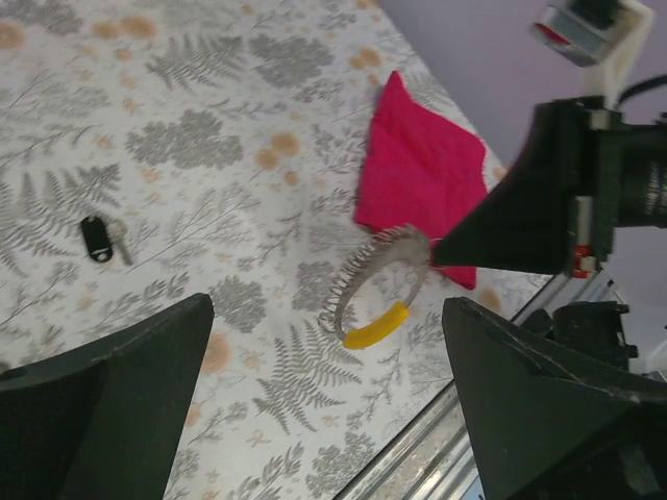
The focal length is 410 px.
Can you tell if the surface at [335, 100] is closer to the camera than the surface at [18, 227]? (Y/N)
N
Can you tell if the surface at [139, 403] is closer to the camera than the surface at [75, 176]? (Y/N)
Y
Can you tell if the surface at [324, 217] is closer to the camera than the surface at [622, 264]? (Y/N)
Y
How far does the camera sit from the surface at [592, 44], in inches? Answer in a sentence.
From where the picture was taken, the surface at [592, 44] is about 8.2 inches away.
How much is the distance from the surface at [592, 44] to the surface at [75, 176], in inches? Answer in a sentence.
The direct distance between the surface at [592, 44] and the surface at [75, 176] works out to 17.4 inches.
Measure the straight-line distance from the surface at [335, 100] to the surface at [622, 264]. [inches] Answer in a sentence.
A straight line from the surface at [335, 100] to the surface at [622, 264] would be 22.4 inches long.
